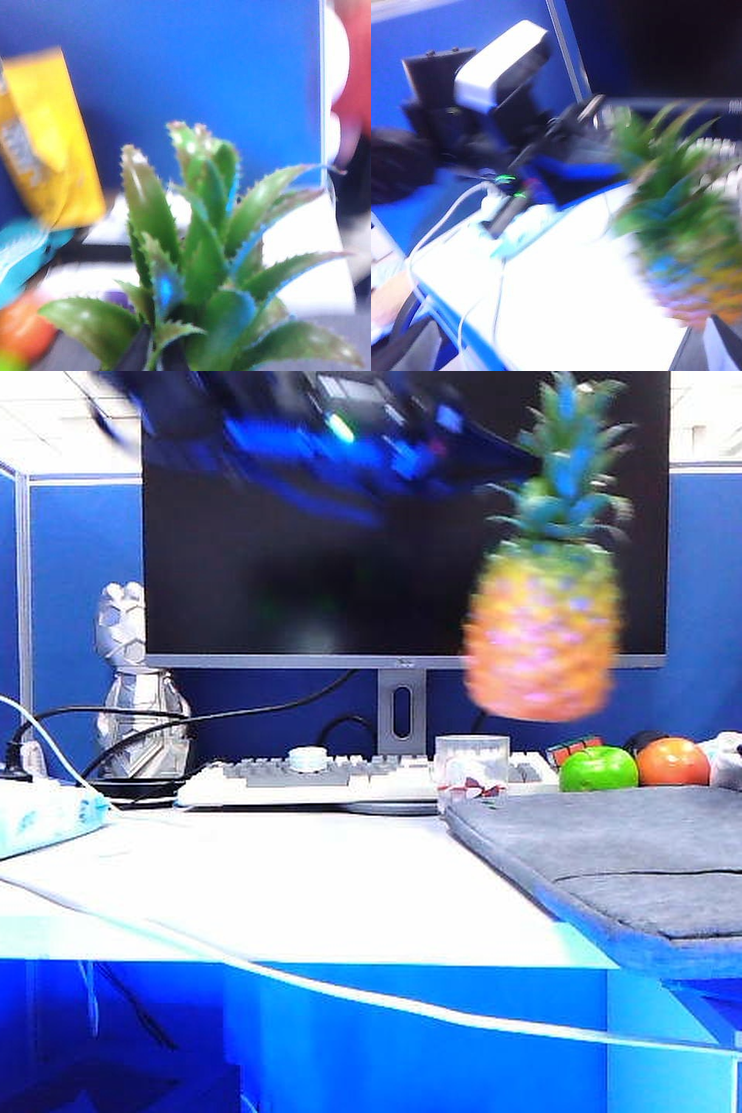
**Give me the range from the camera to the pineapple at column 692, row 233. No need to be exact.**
It's 240 mm away.

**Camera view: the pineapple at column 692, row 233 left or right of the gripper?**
Right for the pineapple at column 692, row 233.

